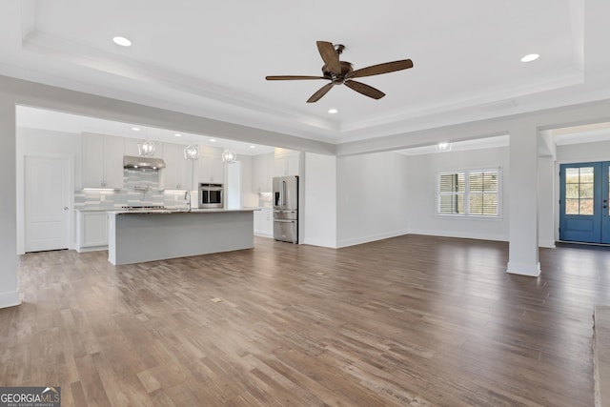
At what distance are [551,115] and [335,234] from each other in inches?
178

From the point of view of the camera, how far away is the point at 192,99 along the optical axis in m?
4.08

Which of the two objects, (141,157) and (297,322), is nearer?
(297,322)

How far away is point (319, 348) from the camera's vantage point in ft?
7.69

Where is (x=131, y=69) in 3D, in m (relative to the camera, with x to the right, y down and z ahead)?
(-2.00, -1.55, 3.37)

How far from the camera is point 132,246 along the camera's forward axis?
5.32 meters

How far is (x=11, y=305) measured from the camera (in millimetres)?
3203

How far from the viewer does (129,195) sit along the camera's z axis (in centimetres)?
760

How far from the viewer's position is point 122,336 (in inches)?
99.2

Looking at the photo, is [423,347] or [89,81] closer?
[423,347]

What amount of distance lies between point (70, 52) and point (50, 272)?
3.64 m

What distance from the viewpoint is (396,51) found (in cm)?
315

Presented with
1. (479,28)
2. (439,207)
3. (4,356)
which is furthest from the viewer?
(439,207)

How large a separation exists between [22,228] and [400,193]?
32.6ft

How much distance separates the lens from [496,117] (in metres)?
4.64

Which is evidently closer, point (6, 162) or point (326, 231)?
point (6, 162)

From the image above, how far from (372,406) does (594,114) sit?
4.85 m

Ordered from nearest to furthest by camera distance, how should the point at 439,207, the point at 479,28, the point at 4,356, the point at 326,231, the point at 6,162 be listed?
the point at 4,356 → the point at 479,28 → the point at 6,162 → the point at 326,231 → the point at 439,207

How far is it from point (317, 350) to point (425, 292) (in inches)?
80.3

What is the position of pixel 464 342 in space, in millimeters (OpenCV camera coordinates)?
(1323, 1153, 2424)

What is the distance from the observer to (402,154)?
9.73m

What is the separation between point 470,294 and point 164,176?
7541mm

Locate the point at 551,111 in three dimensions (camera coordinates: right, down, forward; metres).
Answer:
(3.57, -1.34, 4.23)
